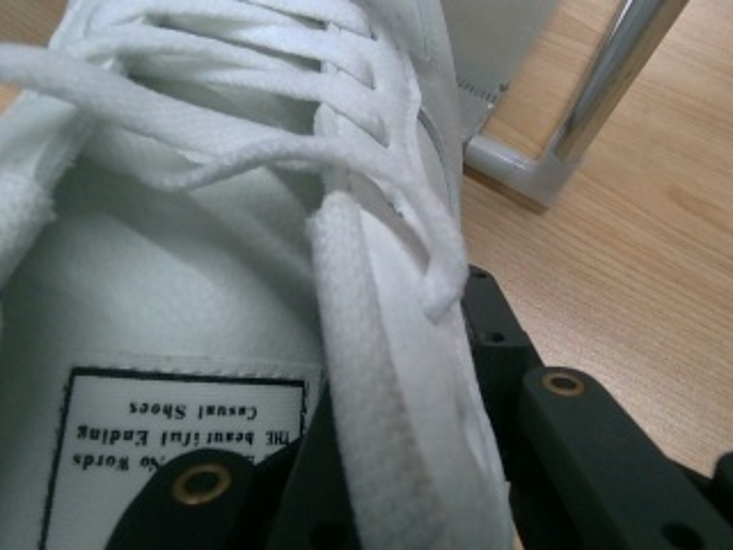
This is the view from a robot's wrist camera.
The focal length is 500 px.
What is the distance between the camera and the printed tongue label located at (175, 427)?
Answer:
The printed tongue label located at (175, 427) sits about 94 mm away.
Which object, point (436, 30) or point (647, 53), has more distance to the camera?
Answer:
I'd go with point (436, 30).
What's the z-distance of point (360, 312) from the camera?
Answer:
I'd estimate 68 mm.
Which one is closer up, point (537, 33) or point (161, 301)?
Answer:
It looks like point (161, 301) is nearer.
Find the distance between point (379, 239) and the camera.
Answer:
Roughly 79 mm.
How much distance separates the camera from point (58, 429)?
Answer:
The camera is 92 mm from point (58, 429).
